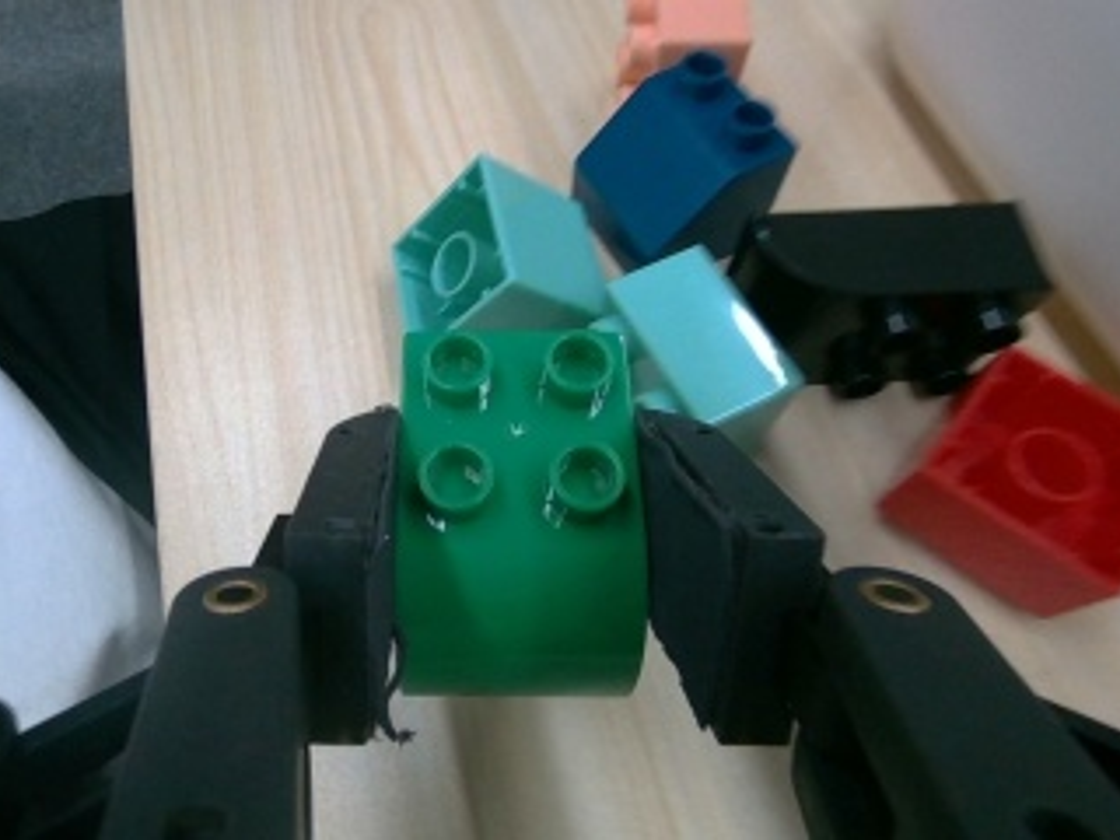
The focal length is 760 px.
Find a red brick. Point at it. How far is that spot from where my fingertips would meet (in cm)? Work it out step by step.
Where the fingertips would meet: pixel (510, 463), depth ≈ 11.2 cm
Red brick: pixel (1041, 488), depth ≈ 12.6 cm
Ahead = object depth - fingertip depth = 12.6 - 11.2 = 1.4 cm
Right of the fingertips ≈ 9.0 cm
Down from the fingertips ≈ 0.5 cm
Distance = √(ahead² + right² + down²) = √(1.4² + 9.0² + 0.5²) = 9.1 cm
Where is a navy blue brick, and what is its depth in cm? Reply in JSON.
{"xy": [677, 162], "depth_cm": 15.3}
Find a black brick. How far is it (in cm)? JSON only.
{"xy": [911, 281], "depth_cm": 12.8}
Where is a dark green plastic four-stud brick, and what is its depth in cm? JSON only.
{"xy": [516, 509], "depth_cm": 9.5}
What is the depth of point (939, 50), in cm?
16.4
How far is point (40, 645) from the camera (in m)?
0.168
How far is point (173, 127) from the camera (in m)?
0.201
